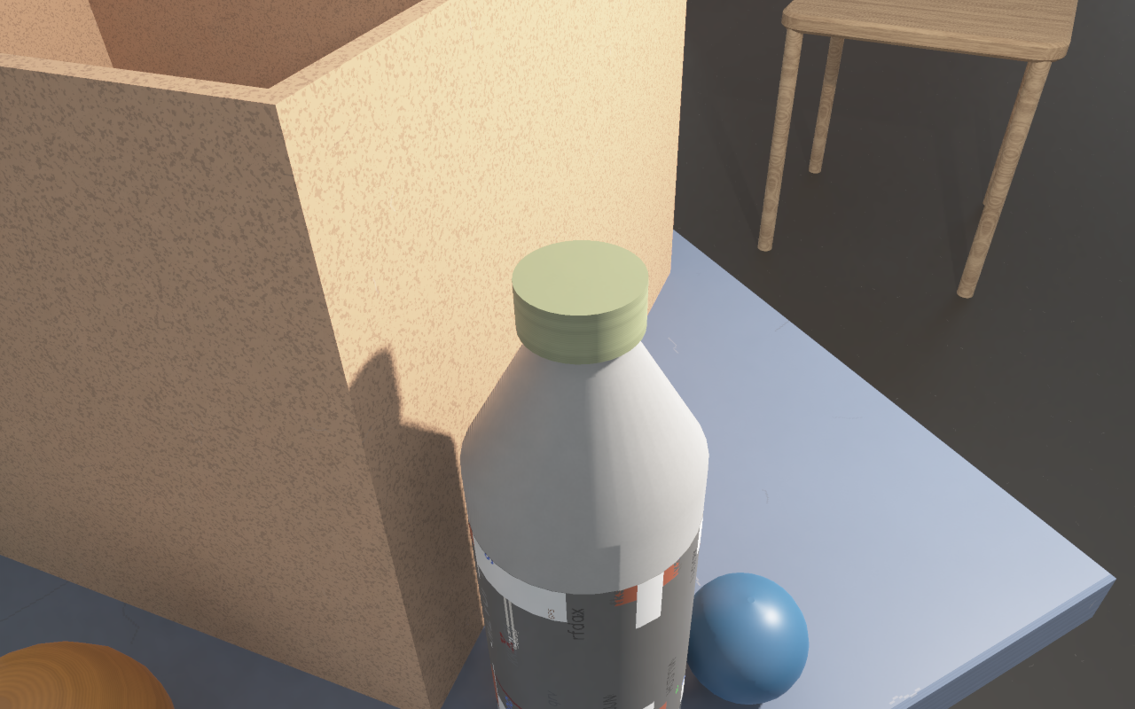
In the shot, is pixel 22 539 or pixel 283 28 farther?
pixel 283 28

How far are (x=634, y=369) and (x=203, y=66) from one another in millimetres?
465

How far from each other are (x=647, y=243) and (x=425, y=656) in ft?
0.80

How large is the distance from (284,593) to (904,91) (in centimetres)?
240.2

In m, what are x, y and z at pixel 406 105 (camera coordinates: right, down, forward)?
(-0.037, -0.057, 0.188)

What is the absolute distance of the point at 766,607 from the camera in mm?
268

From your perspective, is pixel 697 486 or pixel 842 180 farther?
pixel 842 180

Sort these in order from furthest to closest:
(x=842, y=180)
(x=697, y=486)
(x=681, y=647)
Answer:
1. (x=842, y=180)
2. (x=681, y=647)
3. (x=697, y=486)

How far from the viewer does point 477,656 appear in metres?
0.30

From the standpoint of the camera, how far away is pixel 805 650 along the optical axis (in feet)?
0.89

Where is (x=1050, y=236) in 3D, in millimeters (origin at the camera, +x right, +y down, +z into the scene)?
(980, -240, 1674)

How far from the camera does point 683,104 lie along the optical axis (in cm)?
226.0

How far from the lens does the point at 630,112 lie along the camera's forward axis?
1.158 feet

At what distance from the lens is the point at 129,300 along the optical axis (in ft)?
0.66

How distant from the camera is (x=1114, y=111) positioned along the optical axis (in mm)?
2144

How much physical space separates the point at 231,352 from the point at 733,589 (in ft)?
0.57

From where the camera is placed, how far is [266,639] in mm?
296
